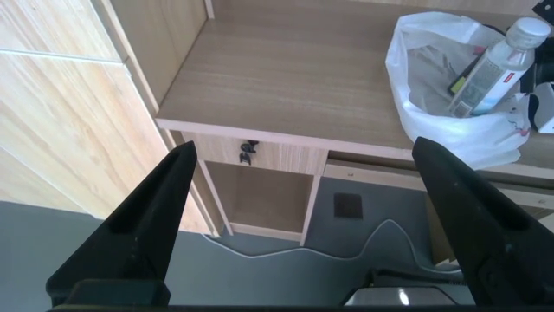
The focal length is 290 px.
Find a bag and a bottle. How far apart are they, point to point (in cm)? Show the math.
Bag: at (439, 39), depth ≈ 53.1 cm
Bottle: at (506, 60), depth ≈ 36.4 cm
Offset across the image ≈ 10.0 cm
Depth offset = 53.1 − 36.4 = 16.7 cm
Distance = √(offset across the image² + depth offset²) = √(10.0² + 16.7²) = 19.5 cm
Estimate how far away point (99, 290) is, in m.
0.065
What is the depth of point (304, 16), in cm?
68.6
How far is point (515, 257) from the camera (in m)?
0.075
